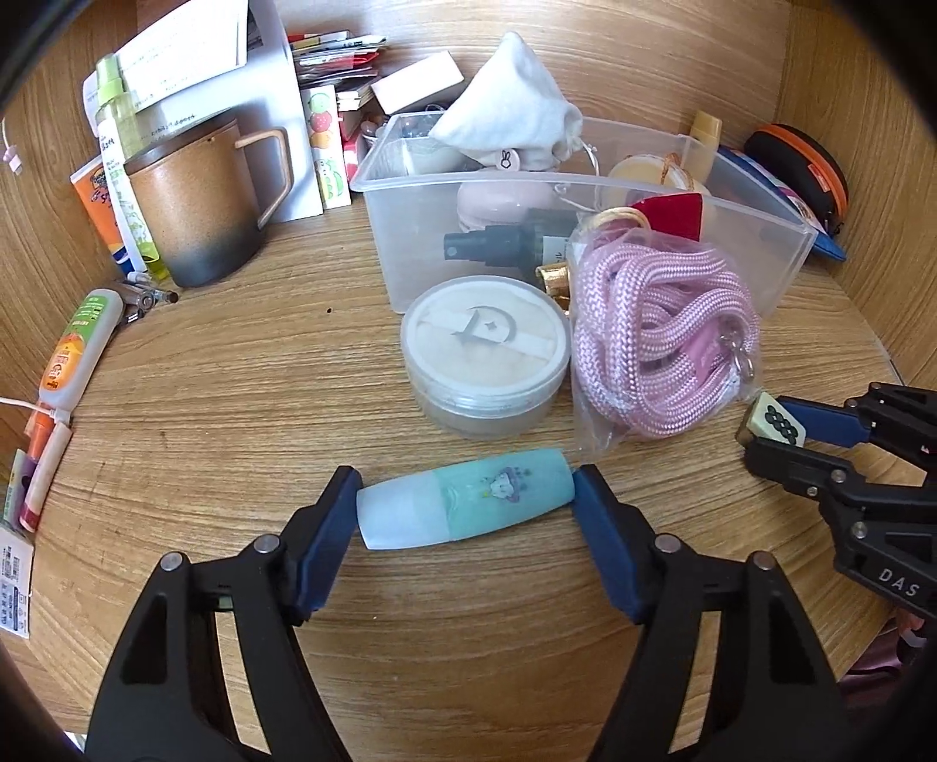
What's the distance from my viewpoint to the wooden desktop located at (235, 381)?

0.153 m

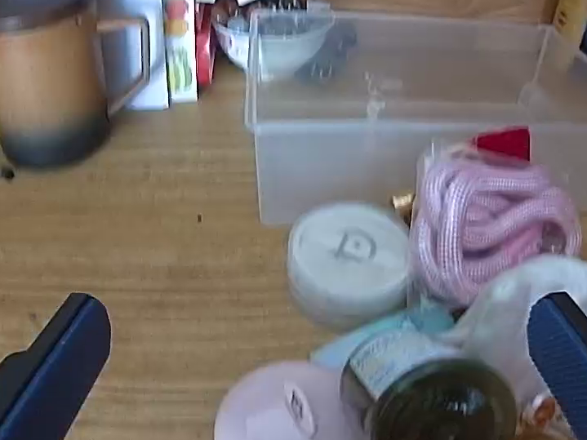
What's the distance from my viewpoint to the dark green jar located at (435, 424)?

0.110 m

